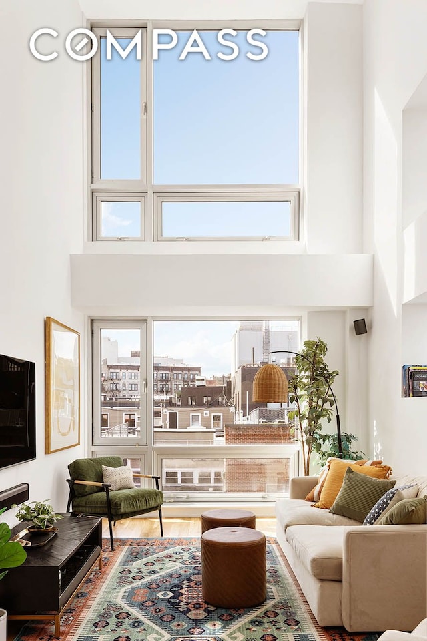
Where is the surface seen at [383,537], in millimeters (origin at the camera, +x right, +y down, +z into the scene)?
(941, 1203, 3623)

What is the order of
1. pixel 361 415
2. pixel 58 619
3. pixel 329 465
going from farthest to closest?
pixel 361 415 → pixel 329 465 → pixel 58 619

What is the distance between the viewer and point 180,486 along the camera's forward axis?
7117mm

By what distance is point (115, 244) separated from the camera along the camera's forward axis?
7.02 m

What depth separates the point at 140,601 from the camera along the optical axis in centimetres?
419

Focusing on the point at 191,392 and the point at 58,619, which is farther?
the point at 191,392

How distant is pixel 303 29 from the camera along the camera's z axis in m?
7.15

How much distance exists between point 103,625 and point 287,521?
1628 millimetres

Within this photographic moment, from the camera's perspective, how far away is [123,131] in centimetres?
725

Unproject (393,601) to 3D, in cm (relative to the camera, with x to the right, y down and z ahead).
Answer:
(99, 154, 359)

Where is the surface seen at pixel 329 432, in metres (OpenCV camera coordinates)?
(1.19, 1.15, 6.71)

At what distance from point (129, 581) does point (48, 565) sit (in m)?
1.25

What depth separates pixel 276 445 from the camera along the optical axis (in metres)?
7.08

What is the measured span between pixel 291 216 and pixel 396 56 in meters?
2.06

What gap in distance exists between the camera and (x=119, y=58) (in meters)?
7.39

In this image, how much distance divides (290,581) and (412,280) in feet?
7.89

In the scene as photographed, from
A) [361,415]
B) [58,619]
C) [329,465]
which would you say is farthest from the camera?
[361,415]

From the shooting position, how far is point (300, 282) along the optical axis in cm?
629

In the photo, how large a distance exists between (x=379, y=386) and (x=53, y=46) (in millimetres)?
4201

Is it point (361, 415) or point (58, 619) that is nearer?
point (58, 619)

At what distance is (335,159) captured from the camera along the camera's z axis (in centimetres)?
688

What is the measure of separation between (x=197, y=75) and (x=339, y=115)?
1677 millimetres

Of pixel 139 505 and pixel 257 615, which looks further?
pixel 139 505
